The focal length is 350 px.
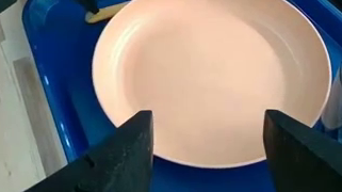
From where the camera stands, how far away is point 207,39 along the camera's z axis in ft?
1.357

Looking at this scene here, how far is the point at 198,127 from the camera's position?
0.353 meters

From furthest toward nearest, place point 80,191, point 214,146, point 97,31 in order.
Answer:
point 97,31 → point 214,146 → point 80,191

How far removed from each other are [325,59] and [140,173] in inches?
13.15

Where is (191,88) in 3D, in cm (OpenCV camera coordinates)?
(2.3, -0.9, 37.9)

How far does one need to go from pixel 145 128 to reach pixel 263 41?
1.128ft

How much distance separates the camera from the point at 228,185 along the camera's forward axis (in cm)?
32.7

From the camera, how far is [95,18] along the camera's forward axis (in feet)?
1.452

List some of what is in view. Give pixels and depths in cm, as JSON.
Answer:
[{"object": "plate", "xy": [211, 69], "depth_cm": 39.0}]

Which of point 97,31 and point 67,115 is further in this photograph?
point 97,31

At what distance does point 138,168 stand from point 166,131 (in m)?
0.271

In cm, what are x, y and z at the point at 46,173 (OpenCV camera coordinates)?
(-11.9, 7.3, 34.1)

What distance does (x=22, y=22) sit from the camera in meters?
0.426

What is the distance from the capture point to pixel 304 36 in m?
0.384

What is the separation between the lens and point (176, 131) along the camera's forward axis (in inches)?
13.80

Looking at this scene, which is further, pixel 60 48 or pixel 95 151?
pixel 60 48

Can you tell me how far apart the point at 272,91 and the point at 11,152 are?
10.83 inches

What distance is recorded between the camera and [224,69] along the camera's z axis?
1.277 feet
